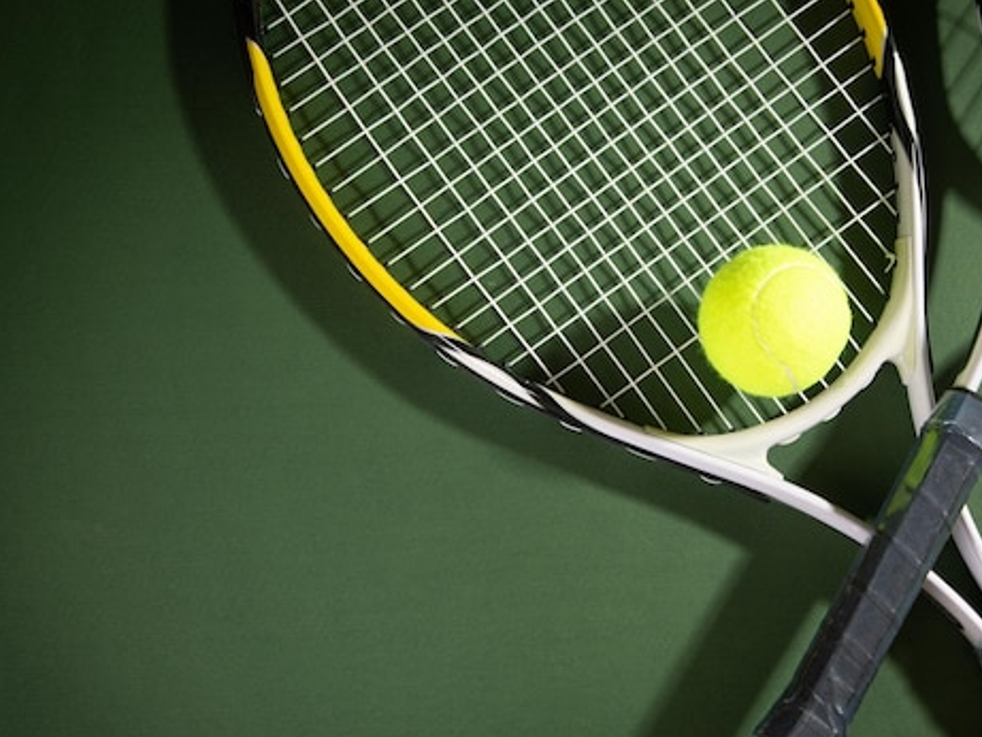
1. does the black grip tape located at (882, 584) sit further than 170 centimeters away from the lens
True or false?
false
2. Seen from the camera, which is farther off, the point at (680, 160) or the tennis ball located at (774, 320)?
the point at (680, 160)
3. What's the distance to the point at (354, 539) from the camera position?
83.1 centimeters
